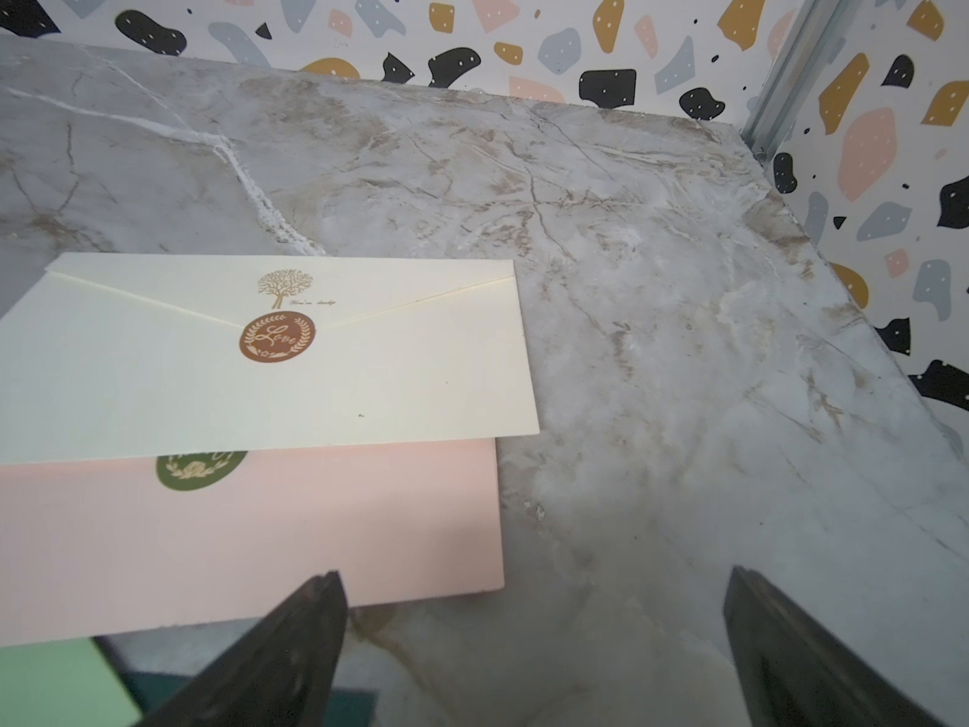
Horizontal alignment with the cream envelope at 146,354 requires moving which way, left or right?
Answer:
Should be left.
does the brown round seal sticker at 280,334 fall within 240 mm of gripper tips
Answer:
yes
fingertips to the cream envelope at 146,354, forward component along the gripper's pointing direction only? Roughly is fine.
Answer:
9 cm forward.
